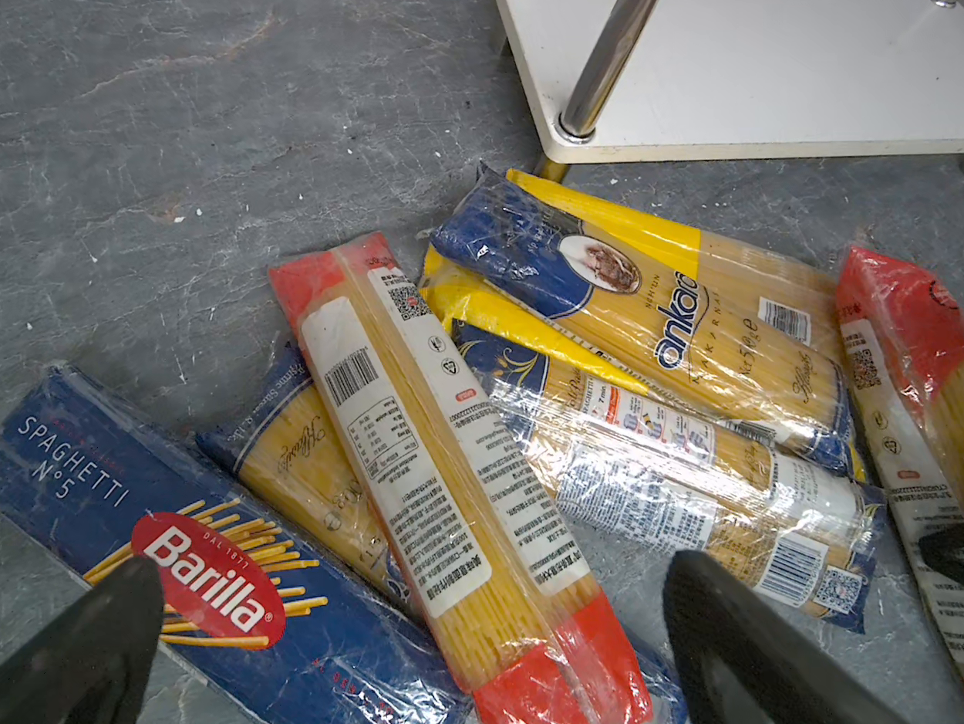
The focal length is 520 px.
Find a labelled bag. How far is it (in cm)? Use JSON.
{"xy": [666, 481], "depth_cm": 29.8}
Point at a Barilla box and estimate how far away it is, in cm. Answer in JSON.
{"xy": [332, 671], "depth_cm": 22.7}
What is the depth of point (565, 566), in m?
0.242
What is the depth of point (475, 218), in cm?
33.5
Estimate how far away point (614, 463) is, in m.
0.299
